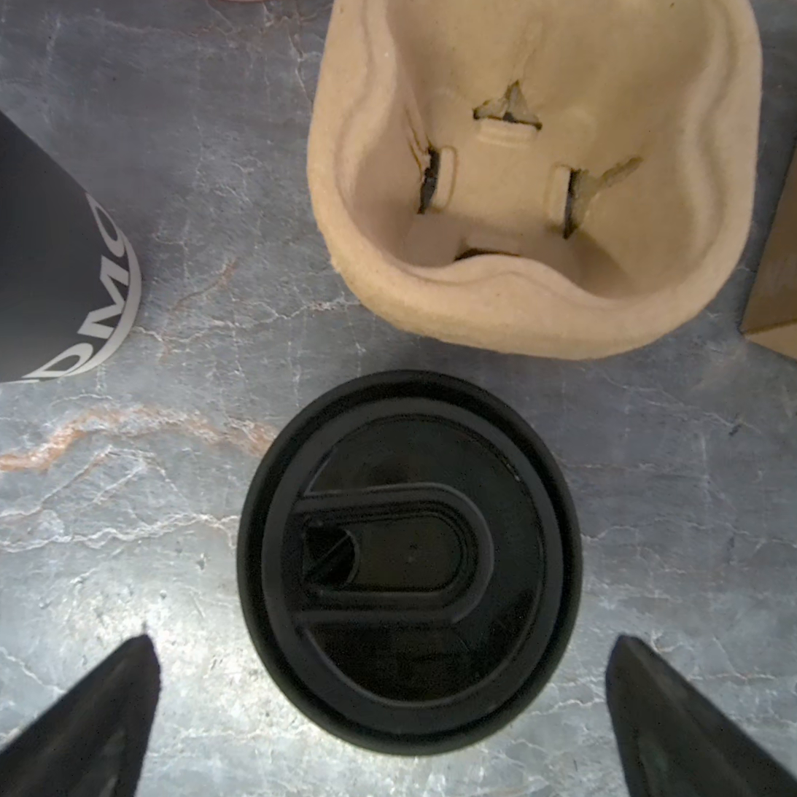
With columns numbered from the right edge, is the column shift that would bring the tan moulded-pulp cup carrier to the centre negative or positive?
positive

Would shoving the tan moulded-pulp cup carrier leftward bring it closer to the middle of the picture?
yes

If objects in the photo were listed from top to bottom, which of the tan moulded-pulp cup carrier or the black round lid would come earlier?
the tan moulded-pulp cup carrier

